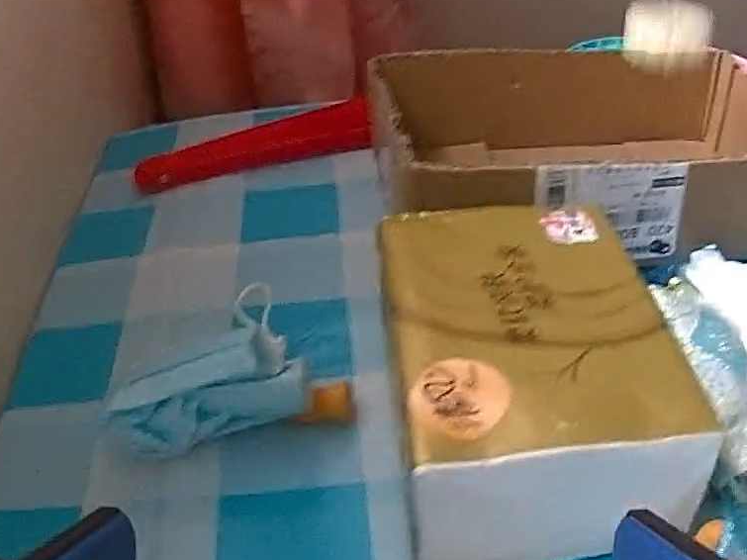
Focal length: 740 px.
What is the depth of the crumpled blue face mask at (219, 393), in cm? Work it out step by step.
Real span ≈ 7.1 cm
Opposite edges: (145, 453), (285, 341)
Span in the image = √((285 − 145)² + (453 − 341)²) = 179 px
Depth = focal length × real span ÷ span in the image = 740 × 7.1 ÷ 179 = 29.4 cm
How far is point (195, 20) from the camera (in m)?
0.608
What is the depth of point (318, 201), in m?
0.430
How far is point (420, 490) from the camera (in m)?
0.205
